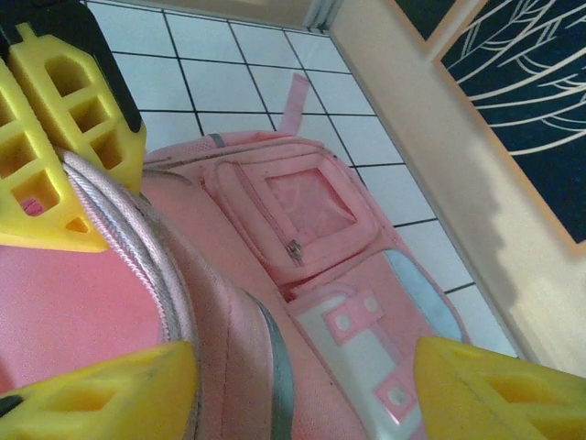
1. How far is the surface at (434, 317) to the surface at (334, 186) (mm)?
151
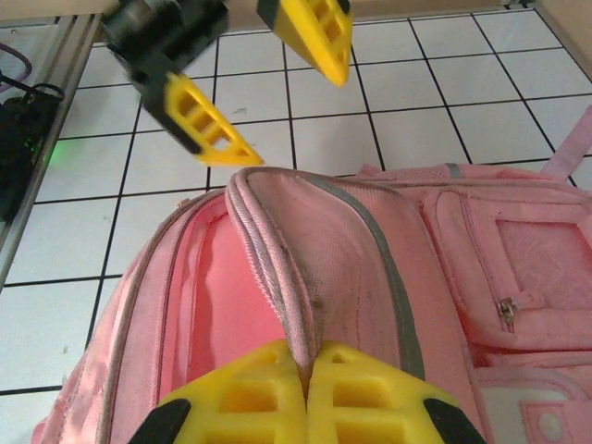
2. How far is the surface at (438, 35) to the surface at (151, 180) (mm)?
466
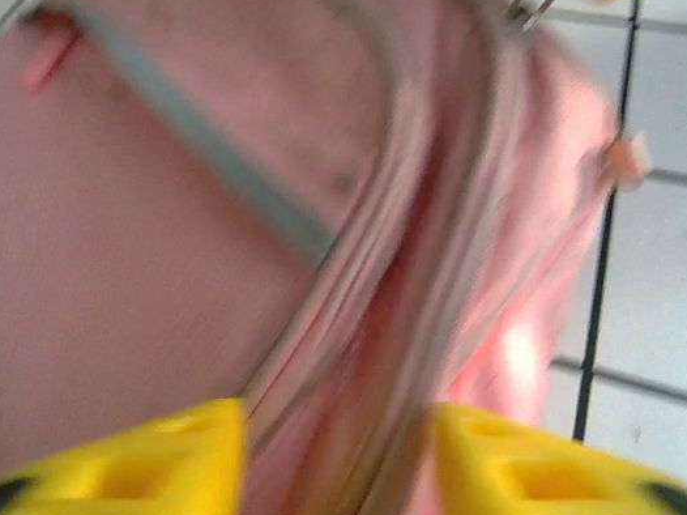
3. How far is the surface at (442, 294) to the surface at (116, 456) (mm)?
65
